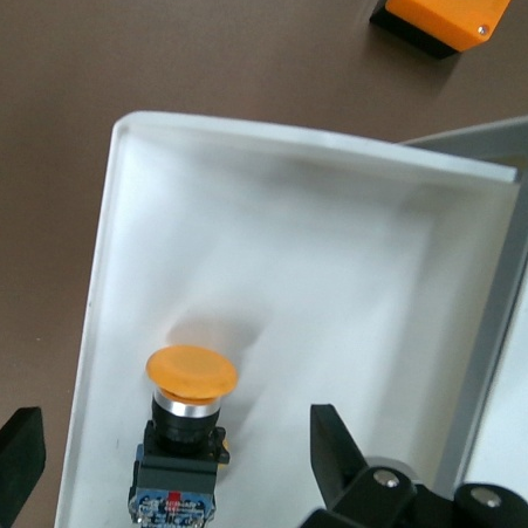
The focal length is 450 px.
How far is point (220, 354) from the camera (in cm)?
20.6
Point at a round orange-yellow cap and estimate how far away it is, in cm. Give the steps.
Pixel: (189, 372)
Edges: (146, 366), (237, 381)
Size in the image = sqrt((237 - 146)**2 + (381 - 366)**2) = 92 px
Real size ~ 3.8 cm
Depth = focal length * real size / size in the image = 450 * 3.8 / 92 = 18.6 cm
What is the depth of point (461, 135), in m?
0.19
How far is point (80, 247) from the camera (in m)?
0.41
